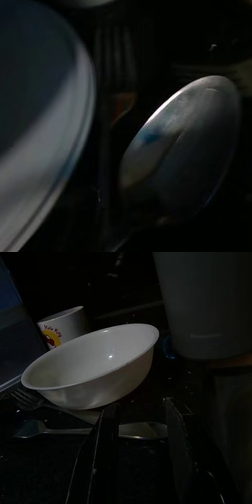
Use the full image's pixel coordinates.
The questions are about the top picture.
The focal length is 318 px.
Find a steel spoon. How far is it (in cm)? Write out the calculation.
Location: (183, 150)
Edges: (120, 166), (196, 213)
Size in the image = √((196 − 120)² + (213 − 166)²) = 89 px
Real size ≈ 3.6 cm
Depth = focal length × real size / size in the image = 318 × 3.6 / 89 = 12.9 cm
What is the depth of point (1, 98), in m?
0.151
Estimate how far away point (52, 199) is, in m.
0.122
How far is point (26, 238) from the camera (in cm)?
11.7
